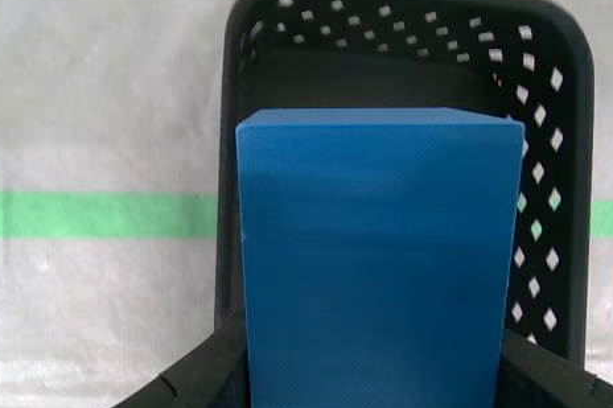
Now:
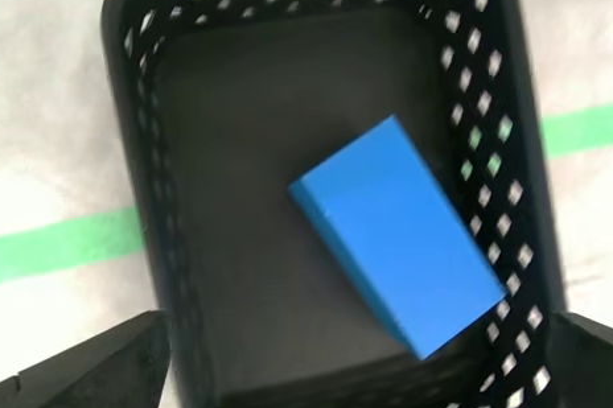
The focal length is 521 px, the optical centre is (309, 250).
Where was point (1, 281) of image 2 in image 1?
[52, 236]
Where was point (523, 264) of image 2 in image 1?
[547, 329]
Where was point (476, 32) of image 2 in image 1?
[541, 108]
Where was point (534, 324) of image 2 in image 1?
hidden
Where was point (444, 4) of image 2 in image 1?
[516, 78]
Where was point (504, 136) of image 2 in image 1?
[553, 206]
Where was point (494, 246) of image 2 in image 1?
[517, 306]
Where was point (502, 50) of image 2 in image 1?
[565, 130]
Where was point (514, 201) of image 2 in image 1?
[552, 267]
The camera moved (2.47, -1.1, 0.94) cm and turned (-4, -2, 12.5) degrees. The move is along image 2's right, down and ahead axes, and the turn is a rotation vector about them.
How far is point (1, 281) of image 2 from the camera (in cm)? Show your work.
Same point in image 1: (52, 236)
Lens distortion: small
With the camera's turn undone = (52, 236) rotated by (4, 2, -12.5) degrees = (73, 254)
Disparity in x = 73 - 1 = 72 px
Pixels from centre = 73 - 309 = -236 px
Depth = (focal length * move right - pixels from centre * move ahead) / disparity = (521 * 2.47 - (-236) * 0.94) / 72 = (1286.87 - (-221.84)) / 72 = 1508.71 / 72 = 21.0 cm
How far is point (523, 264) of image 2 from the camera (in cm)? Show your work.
Same point in image 1: (547, 329)
Lens distortion: small
With the camera's turn undone = (547, 329) rotated by (4, 2, -12.5) degrees = (576, 238)
Disparity in x = 576 - 523 = 53 px
Pixels from centre = 576 - 309 = 267 px
Depth = (focal length * move right - pixels from centre * move ahead) / disparity = (521 * 2.47 - 267 * 0.94) / 53 = (1286.87 - 250.98) / 53 = 1035.89 / 53 = 19.5 cm
